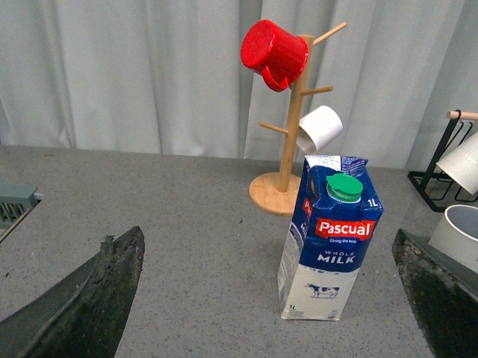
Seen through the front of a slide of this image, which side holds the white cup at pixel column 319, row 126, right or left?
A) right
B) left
A
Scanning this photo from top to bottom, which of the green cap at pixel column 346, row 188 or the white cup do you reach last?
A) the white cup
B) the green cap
B
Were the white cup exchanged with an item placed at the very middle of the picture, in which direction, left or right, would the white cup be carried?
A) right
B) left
B
